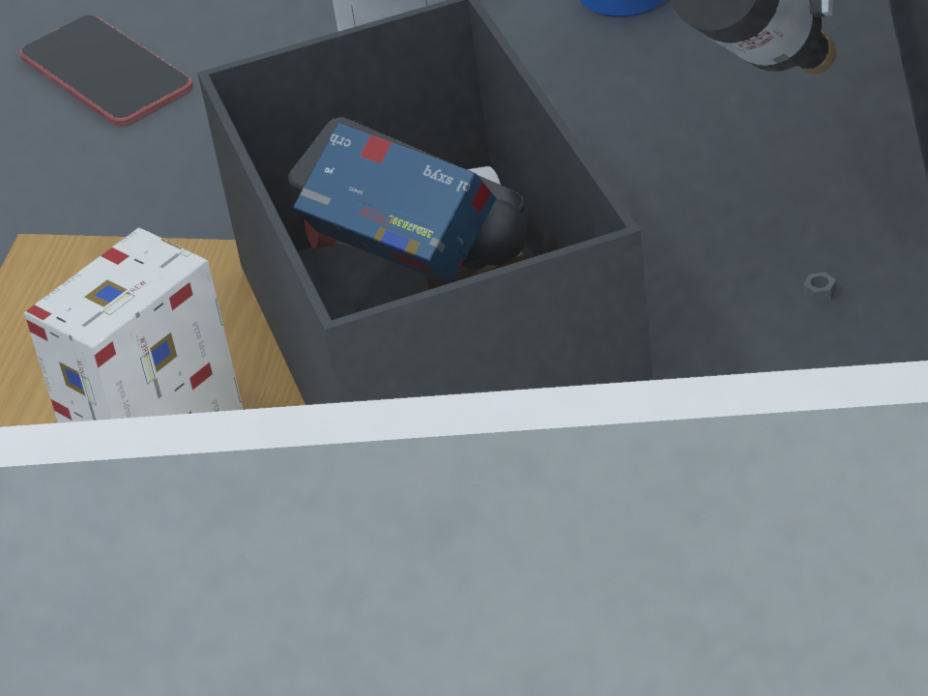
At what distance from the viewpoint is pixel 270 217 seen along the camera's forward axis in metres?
1.455

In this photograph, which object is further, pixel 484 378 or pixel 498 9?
pixel 498 9

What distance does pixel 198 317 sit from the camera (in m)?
1.456

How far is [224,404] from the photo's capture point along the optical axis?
1.508 metres

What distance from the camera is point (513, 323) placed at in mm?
1414

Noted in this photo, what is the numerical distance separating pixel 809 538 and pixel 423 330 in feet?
2.010

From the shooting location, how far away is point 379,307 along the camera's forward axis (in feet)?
4.516

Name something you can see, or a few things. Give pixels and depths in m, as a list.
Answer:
- box (134, 336): 1.417 m
- phone (106, 70): 1.905 m

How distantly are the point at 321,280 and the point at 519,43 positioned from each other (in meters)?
0.321

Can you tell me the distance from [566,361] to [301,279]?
17.4 cm

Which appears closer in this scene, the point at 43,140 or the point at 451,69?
the point at 451,69

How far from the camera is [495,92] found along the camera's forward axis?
1.626 meters

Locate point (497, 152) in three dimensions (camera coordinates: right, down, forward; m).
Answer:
(0.024, -0.140, 1.677)

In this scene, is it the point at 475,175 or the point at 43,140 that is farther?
the point at 43,140

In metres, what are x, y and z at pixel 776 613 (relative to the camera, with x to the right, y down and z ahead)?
(0.110, 0.094, 0.826)

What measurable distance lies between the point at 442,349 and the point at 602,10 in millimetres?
568

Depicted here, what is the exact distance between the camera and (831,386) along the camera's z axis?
770 millimetres

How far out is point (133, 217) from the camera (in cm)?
176.2
